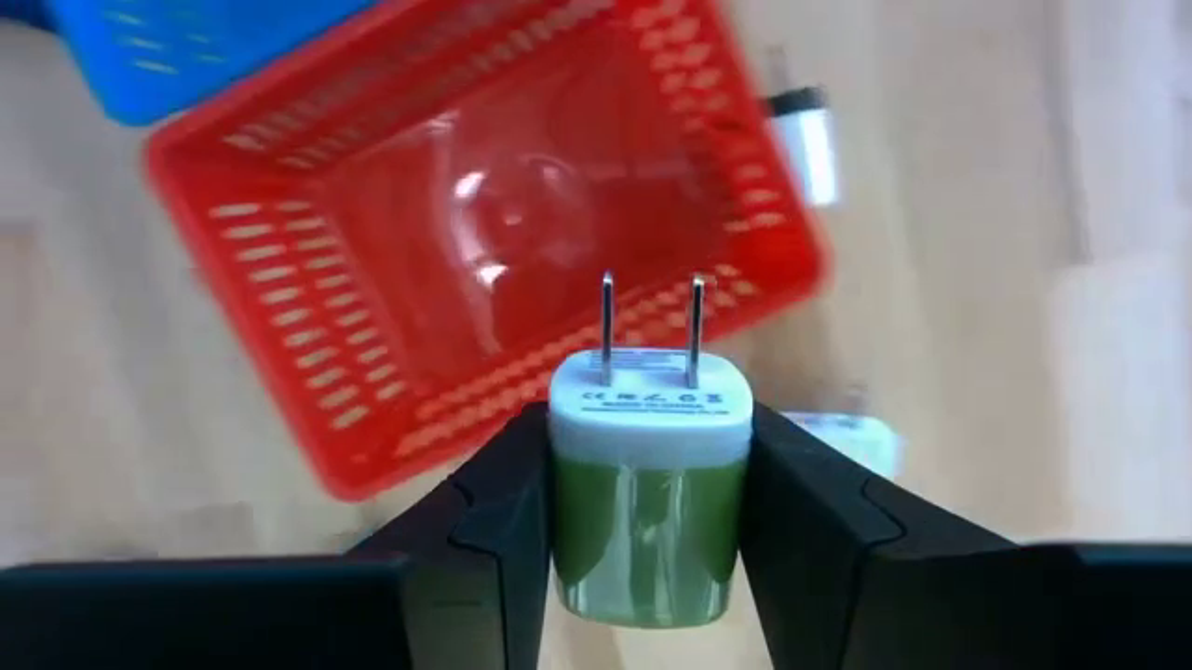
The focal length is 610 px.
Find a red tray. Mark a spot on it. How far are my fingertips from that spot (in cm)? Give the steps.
Where the fingertips would meet: pixel (653, 438), depth ≈ 10.9 cm
Red tray: pixel (488, 222), depth ≈ 21.9 cm
Ahead = object depth − fingertip depth = 21.9 − 10.9 = 11.0 cm
Right of the fingertips ≈ -4.8 cm
Down from the fingertips ≈ -5.9 cm
Total distance = √(ahead² + right² + down²) = √(11.0² + (-4.8)² + (-5.9)²) = 13.4 cm
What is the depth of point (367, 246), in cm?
22.2
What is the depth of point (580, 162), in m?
0.213
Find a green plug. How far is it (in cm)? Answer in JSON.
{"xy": [650, 501], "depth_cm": 8.5}
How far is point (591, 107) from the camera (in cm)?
21.0
